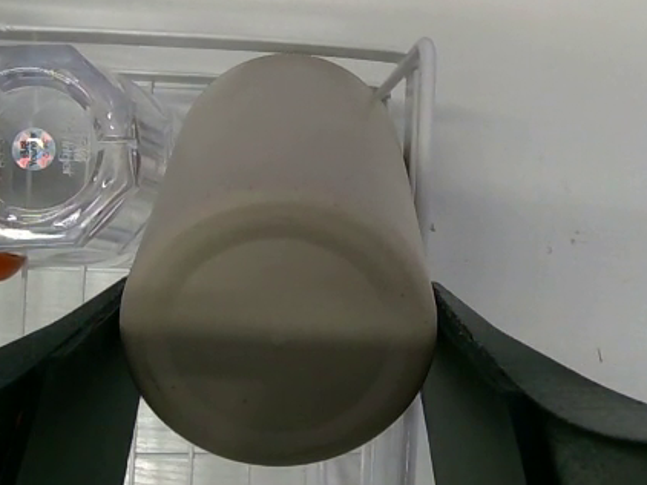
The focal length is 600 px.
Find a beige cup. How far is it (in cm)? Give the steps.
Location: (278, 324)
Endpoints: (124, 293), (417, 232)
Size in the image = √((417 − 124)² + (293 − 232)²) = 299 px
True size ≈ 5.7 cm
Depth = focal length × true size / size in the image = 600 × 5.7 / 299 = 11.4 cm
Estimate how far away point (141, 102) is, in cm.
19.0
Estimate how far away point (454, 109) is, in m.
0.331
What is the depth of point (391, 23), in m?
0.329
